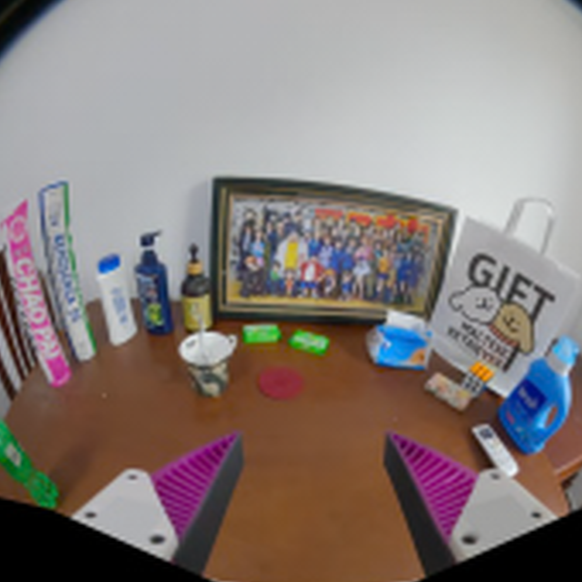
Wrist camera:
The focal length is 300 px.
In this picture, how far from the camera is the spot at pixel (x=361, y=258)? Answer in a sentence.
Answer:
That's 29.2 inches.
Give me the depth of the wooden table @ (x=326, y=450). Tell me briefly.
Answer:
17.6 inches, roughly.
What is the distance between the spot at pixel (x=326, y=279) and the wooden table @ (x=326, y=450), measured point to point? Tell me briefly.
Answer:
approx 16.8 inches
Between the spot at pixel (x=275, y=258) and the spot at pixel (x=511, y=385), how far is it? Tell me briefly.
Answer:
roughly 25.7 inches
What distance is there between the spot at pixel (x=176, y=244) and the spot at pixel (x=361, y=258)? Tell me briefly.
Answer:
About 19.2 inches apart.
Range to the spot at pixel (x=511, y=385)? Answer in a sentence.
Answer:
I'd estimate 20.9 inches.
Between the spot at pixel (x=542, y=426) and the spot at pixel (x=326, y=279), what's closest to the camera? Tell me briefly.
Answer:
Looks like the spot at pixel (x=542, y=426).
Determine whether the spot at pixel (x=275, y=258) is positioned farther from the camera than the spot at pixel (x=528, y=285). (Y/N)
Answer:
Y
